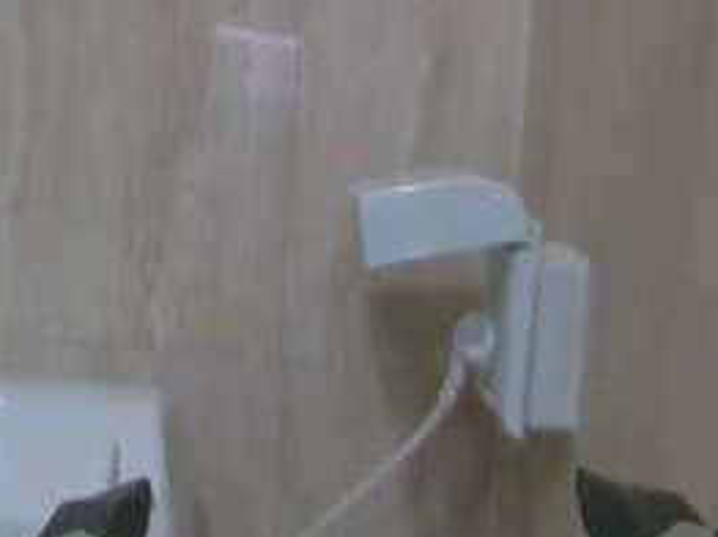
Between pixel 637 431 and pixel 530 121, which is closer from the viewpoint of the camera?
pixel 637 431

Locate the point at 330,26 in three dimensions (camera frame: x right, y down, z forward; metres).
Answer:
(-0.024, -0.147, 0.710)

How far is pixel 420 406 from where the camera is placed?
72.6 cm

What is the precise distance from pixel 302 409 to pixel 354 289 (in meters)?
0.084

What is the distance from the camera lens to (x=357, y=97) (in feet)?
2.346

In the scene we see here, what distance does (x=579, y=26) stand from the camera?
0.650 metres

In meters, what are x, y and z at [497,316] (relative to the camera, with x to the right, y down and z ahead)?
(0.093, 0.024, 0.610)

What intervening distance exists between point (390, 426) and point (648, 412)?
23.8 cm

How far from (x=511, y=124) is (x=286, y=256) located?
20.4 cm

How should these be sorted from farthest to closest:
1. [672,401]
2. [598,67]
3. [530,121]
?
[530,121] > [598,67] > [672,401]

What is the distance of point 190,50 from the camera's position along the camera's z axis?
692 mm

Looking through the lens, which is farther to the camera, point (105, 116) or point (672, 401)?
point (105, 116)

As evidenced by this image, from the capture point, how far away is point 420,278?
72.4 centimetres

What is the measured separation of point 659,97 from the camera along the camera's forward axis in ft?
1.749

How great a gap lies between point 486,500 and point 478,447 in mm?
33

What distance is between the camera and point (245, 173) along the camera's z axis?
700 millimetres

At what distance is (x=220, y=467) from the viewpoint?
700mm

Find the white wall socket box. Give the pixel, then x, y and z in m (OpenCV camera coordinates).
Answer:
(505, 286), at (0.096, 0.008, 0.591)
